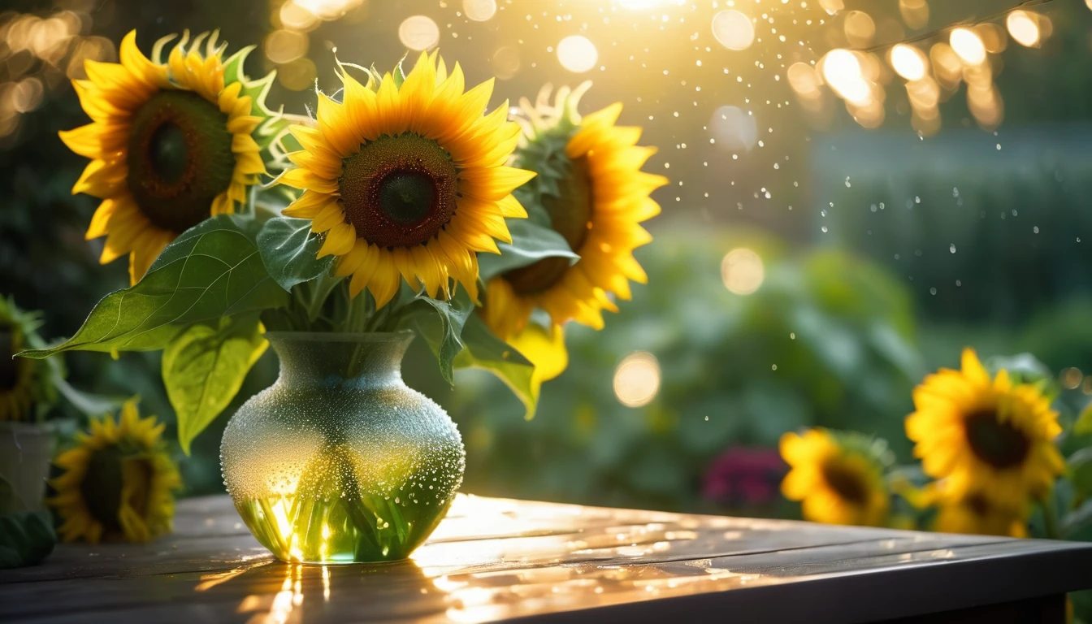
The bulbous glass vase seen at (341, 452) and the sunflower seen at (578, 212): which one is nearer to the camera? The bulbous glass vase is nearer.
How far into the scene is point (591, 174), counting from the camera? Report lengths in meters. Around 1.455 m.
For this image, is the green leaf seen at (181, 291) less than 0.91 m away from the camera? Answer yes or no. no
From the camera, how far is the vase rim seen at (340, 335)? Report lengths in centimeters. Somewhere near 129.3 cm.
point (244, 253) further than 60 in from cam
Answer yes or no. no
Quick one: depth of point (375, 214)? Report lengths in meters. 1.214 m or so.
